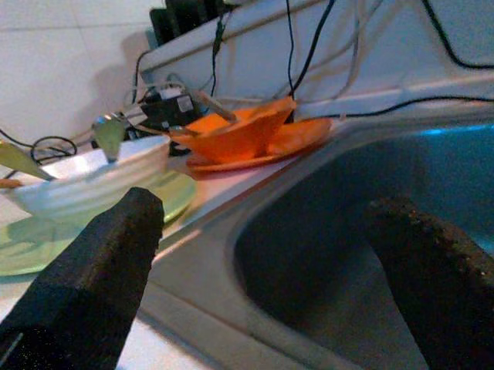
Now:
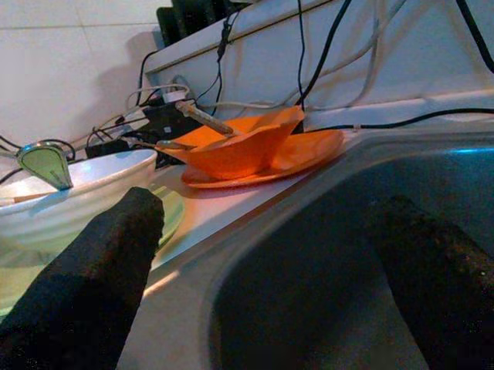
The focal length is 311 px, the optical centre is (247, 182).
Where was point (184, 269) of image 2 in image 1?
[204, 228]
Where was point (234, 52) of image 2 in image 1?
[227, 50]
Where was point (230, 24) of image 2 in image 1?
[223, 23]
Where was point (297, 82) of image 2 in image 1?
[287, 77]
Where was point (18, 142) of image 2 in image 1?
[21, 139]
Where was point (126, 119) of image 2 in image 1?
[127, 115]
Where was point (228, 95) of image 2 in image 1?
[222, 91]
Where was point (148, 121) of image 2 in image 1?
[146, 116]
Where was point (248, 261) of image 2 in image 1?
[255, 223]
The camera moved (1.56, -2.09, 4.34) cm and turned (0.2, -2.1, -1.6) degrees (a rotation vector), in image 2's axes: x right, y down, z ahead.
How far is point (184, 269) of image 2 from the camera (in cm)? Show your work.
Match in image 1: (204, 228)
Lens distortion: small
With the camera's turn undone = (204, 228) rotated by (-0.2, 2.1, 1.6) degrees = (214, 228)
Parallax in y = 228 - 269 = -41 px
Pixels from centre = 228 - 182 = 46 px
Depth = (focal length · move down - pixels from centre · move ahead) / parallax = (311 · (-2.09) - 46 · 4.34) / (-41) = (-649.99 - 199.64) / (-41) = -849.63 / (-41) = 20.7 cm
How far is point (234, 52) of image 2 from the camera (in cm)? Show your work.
Match in image 1: (227, 50)
Lens distortion: small
With the camera's turn undone = (227, 50) rotated by (-0.2, 2.1, 1.6) degrees = (242, 51)
Parallax in x = 242 - 234 = 8 px, too small to triangulate
Depth by eye ≈ 60.3 cm
